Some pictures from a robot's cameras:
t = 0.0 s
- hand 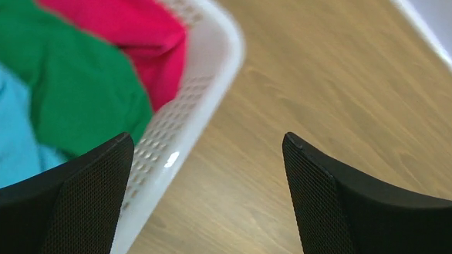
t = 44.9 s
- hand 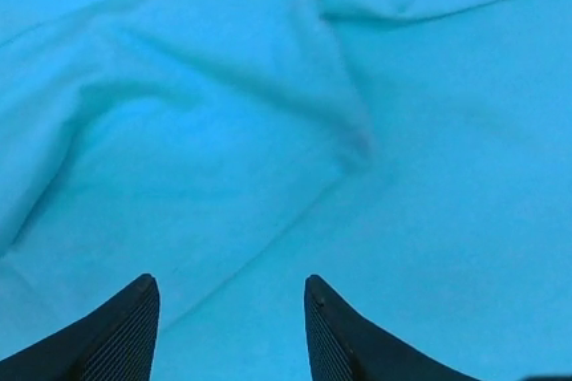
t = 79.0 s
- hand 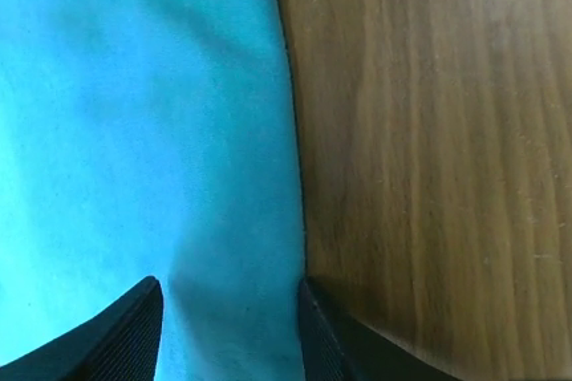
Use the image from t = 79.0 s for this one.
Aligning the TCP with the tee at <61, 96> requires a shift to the left.
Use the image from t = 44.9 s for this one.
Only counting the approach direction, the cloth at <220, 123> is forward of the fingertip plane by 3.7 in.
